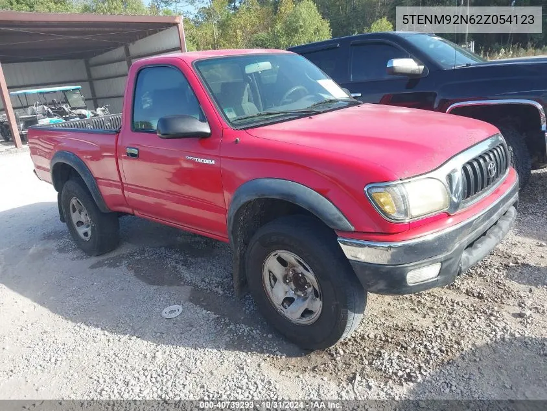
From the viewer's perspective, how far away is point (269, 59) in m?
3.75

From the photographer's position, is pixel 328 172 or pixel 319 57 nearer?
pixel 328 172

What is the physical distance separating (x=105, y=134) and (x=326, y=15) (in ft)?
181

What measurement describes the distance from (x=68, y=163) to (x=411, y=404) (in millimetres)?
3982

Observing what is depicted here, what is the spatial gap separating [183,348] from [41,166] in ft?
11.3

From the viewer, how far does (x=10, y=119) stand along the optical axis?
1534 cm

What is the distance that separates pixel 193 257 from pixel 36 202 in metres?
4.41

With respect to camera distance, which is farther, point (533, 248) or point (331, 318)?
point (533, 248)

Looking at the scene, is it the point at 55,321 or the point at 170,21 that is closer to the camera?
the point at 55,321

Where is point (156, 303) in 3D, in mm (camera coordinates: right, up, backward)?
(-1001, -837, -3634)

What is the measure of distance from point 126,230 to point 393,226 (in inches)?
164

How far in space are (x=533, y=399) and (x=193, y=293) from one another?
101 inches

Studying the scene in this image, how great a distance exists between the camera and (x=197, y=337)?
3.10m

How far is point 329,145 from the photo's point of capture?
2.55 metres

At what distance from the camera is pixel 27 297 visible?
4006 mm

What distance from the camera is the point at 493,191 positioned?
9.15 ft

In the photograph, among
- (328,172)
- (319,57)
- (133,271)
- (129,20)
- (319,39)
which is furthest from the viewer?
(319,39)

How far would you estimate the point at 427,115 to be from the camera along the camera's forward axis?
127 inches

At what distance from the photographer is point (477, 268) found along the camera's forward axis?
3608 mm

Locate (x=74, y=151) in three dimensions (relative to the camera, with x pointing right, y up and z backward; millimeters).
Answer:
(-2101, 567, -4478)

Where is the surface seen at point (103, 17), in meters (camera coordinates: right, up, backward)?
(-6.70, 7.40, -16.72)

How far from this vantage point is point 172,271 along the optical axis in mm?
4220

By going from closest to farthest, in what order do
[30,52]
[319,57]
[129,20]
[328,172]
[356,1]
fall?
[328,172], [319,57], [129,20], [30,52], [356,1]
